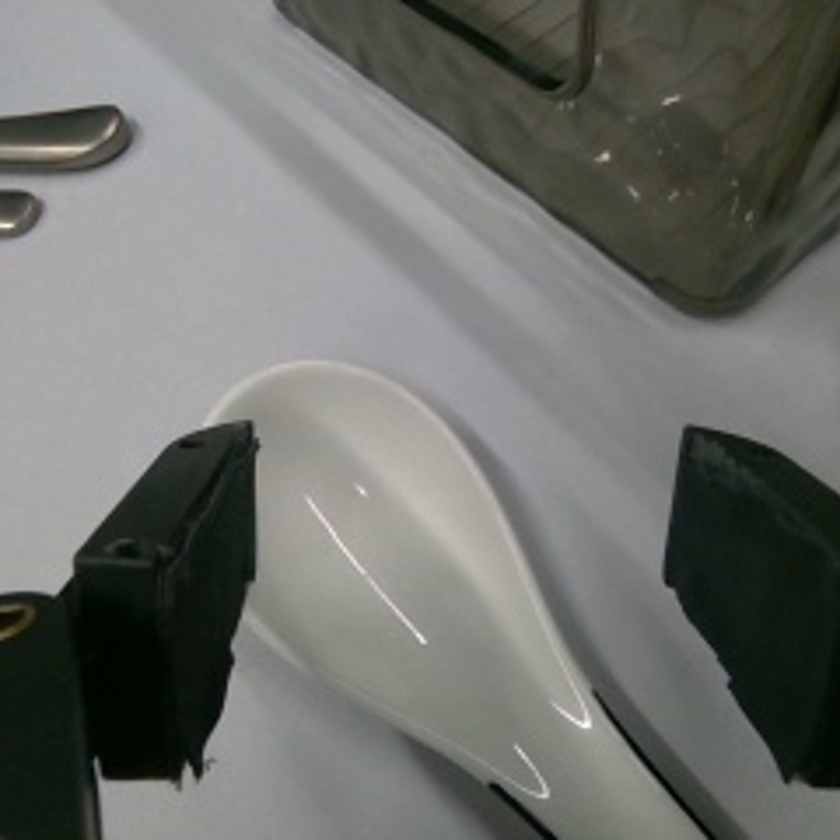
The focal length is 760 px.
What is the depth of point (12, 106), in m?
0.202
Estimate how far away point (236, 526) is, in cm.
8.6
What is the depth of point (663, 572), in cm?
11.5
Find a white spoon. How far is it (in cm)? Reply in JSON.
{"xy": [400, 561], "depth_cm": 10.8}
